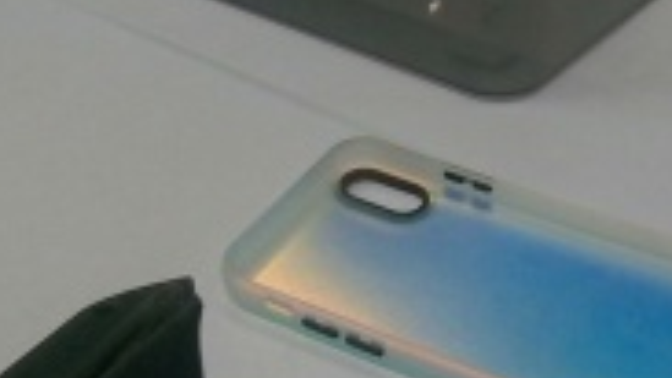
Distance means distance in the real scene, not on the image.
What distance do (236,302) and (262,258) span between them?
0.059 ft

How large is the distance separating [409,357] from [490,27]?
13.3 centimetres

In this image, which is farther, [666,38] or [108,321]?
[666,38]

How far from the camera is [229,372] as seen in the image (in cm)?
20.2

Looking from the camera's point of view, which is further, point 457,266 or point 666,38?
point 666,38

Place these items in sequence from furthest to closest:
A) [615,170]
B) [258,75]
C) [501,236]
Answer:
[258,75] > [615,170] > [501,236]

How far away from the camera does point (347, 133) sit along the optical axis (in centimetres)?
28.6

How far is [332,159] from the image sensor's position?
273 millimetres

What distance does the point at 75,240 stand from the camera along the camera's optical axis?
9.79 inches

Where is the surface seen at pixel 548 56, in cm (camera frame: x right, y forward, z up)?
(8.0, 29.6, 4.9)

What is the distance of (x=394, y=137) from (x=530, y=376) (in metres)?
0.115

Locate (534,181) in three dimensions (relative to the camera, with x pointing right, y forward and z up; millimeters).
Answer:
(65, 257, 3)

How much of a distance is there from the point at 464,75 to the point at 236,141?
0.085m

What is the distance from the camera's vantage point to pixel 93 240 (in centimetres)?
24.8

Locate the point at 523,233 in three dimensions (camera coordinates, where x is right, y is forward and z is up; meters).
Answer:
(0.056, 0.234, -0.013)

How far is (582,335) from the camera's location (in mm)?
199

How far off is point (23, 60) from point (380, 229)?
0.177 m

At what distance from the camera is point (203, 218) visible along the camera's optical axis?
9.96 inches

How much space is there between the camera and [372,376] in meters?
0.197

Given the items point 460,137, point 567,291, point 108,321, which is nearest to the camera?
point 108,321

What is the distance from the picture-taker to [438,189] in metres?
0.255

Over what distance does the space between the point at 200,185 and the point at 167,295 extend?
0.185 m

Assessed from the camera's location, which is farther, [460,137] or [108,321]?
[460,137]
